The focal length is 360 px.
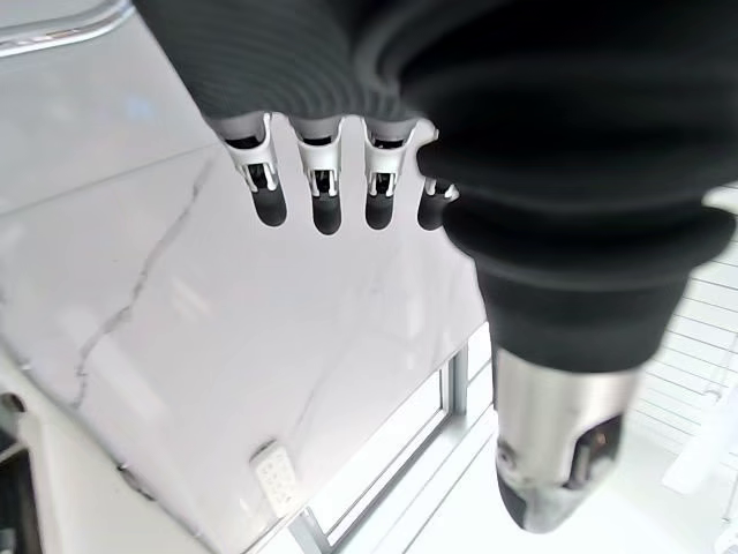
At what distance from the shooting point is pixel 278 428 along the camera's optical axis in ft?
2.56

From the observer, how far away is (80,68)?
38.0cm

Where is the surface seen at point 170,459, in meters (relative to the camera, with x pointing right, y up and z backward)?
(-0.347, -0.279, -0.616)

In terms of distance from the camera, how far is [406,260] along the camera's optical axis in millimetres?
899

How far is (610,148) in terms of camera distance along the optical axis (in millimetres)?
45

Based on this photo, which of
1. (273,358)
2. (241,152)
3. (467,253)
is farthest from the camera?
(273,358)

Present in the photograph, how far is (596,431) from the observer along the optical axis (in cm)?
6.7

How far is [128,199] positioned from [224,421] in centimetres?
41.7

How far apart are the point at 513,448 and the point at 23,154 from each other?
52.4 cm

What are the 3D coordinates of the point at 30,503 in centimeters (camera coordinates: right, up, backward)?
(-26.8, -16.2, -27.8)

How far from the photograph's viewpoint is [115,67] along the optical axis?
1.312 ft

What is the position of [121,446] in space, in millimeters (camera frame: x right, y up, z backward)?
(-381, -227, -548)

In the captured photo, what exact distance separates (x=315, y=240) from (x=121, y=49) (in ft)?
1.20

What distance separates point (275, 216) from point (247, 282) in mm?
470

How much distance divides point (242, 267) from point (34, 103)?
300 millimetres

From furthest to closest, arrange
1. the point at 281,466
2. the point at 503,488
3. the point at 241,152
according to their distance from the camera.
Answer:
the point at 281,466 > the point at 241,152 > the point at 503,488

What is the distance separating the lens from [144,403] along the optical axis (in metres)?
0.55

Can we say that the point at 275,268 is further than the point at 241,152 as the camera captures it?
Yes

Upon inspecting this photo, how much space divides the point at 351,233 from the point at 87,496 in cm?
55.2

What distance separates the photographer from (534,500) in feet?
0.26

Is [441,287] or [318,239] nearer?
[318,239]

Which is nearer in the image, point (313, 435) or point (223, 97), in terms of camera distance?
point (223, 97)

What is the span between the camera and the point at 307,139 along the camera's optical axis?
13.0 cm
